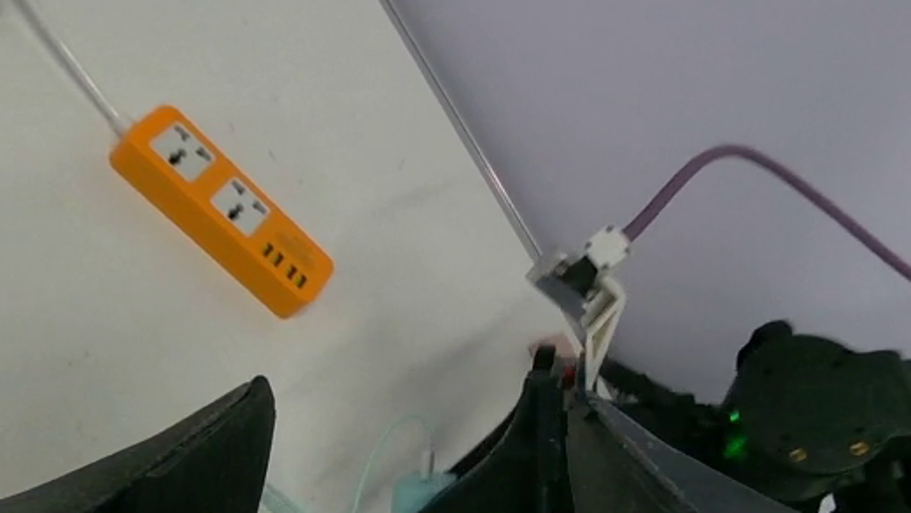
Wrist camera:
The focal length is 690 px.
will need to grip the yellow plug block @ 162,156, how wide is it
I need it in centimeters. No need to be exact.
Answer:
6cm
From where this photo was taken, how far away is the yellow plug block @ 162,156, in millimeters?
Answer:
431mm
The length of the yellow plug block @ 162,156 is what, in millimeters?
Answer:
158mm
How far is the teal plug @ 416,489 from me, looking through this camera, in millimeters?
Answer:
370mm
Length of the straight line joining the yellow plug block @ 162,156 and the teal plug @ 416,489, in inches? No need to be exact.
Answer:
10in
